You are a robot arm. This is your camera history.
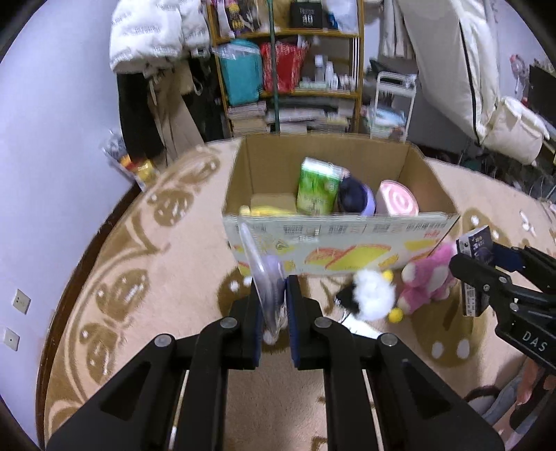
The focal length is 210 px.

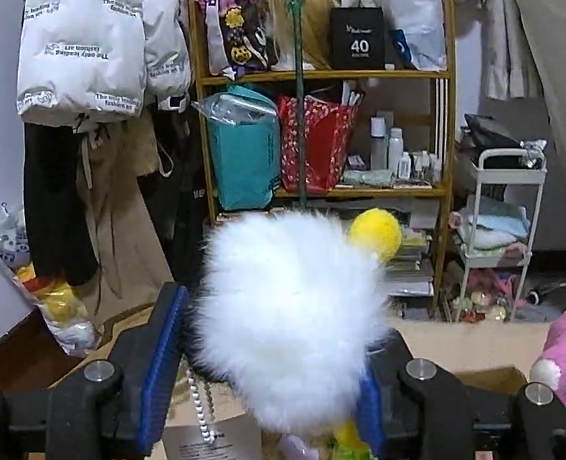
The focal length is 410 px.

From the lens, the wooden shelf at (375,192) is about 110.5 cm away.
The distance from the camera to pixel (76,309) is 108.2 cm.
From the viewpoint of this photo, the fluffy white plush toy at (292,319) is 8.7 cm away.
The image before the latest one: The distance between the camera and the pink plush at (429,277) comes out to 19.8 cm.
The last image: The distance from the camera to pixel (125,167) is 105.3 cm.
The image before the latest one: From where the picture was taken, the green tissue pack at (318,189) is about 27.9 cm away.
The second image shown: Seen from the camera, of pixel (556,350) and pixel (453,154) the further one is pixel (453,154).
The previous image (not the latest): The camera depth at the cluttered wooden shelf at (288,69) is 80.6 cm.
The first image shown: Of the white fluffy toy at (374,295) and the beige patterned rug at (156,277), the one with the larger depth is the beige patterned rug.
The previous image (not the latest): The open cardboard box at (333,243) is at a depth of 20.9 cm.
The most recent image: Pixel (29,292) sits 99.9 cm from the camera.
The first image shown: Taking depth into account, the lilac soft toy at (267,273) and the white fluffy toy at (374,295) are 15.6 cm apart.
